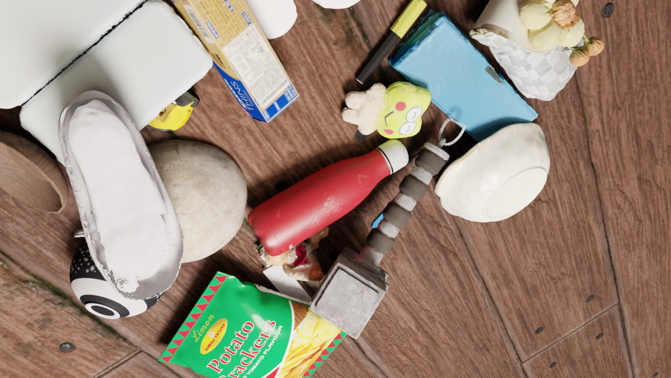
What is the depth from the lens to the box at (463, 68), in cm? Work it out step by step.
Edges: (429, 12), (531, 121)
Real size parallel to the image plane ≈ 20.9 cm
Size in the image = √((531 − 429)² + (121 − 12)²) = 149 px
Focal length ≈ 480 px
Depth = focal length × real size ÷ size in the image = 480 × 20.9 ÷ 149 = 67.3 cm
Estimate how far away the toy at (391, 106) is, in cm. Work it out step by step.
Edges: (342, 110), (426, 110)
Real size parallel to the image plane ≈ 11.1 cm
Size in the image = 426 − 342 = 84 px
Depth = focal length × real size ÷ size in the image = 480 × 11.1 ÷ 84 = 63.4 cm
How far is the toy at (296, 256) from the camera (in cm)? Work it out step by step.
Edges: (255, 250), (329, 230)
Real size parallel to the image plane ≈ 11.3 cm
Size in the image = √((329 − 255)² + (250 − 230)²) = 77 px
Depth = focal length × real size ÷ size in the image = 480 × 11.3 ÷ 77 = 70.4 cm
